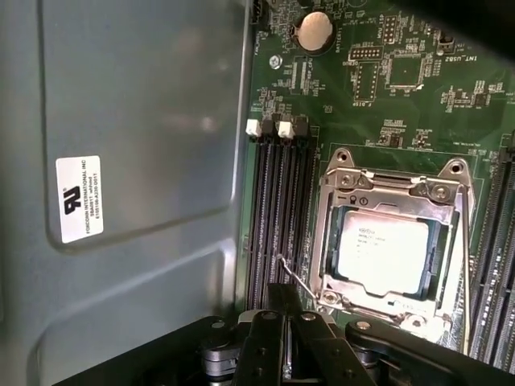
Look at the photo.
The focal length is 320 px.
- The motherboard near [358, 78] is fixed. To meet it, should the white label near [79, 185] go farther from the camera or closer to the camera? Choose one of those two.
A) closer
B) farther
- B
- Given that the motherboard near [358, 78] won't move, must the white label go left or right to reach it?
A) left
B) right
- B
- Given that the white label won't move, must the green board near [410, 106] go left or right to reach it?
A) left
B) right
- A
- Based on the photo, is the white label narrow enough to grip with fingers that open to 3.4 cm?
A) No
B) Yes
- B
